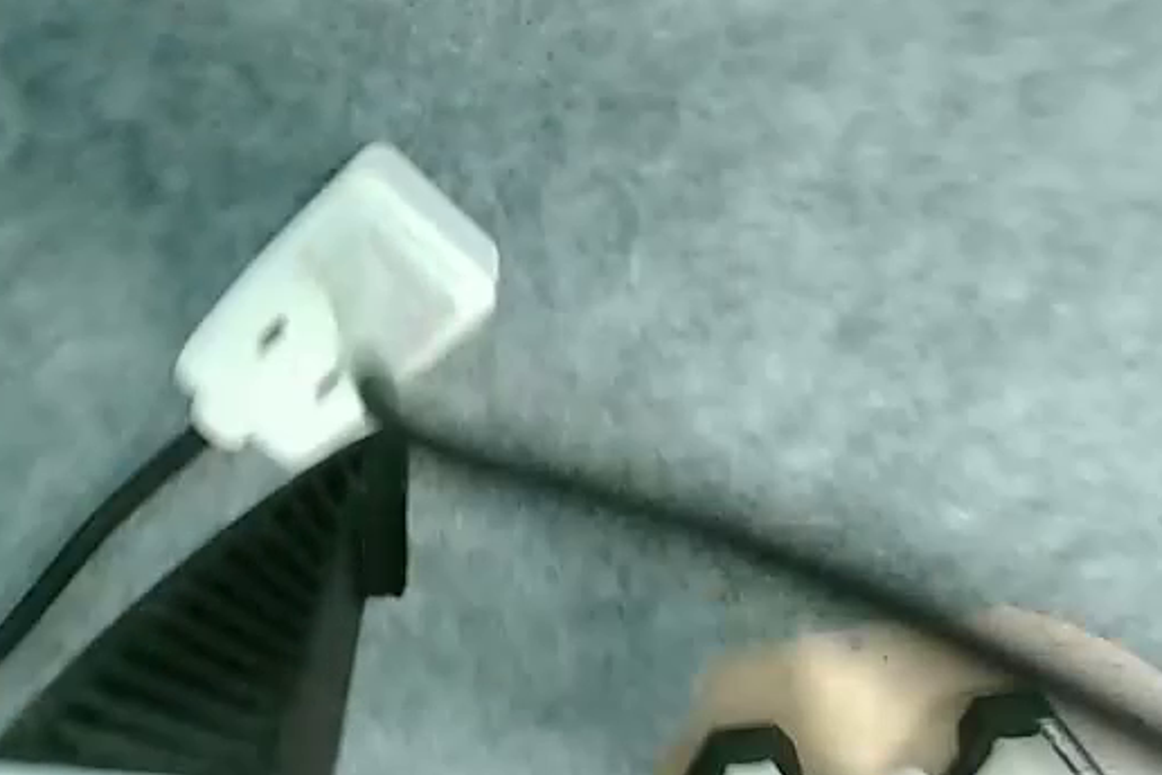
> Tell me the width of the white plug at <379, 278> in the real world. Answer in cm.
About 2.9 cm
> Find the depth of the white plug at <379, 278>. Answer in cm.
About 16.5 cm
